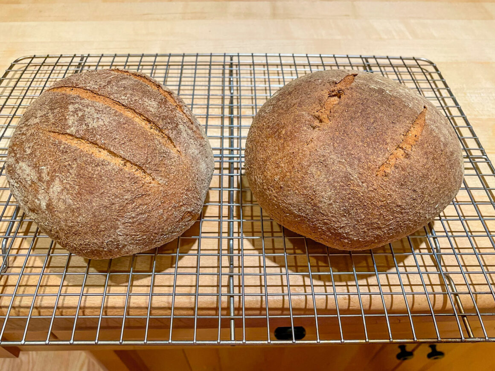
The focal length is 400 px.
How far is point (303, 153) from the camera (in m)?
0.356
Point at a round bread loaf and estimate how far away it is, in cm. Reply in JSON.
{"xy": [352, 158], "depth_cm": 34.5}
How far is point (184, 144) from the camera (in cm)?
37.9
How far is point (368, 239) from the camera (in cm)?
35.8
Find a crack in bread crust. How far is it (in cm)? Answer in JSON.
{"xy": [121, 111], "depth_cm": 37.4}
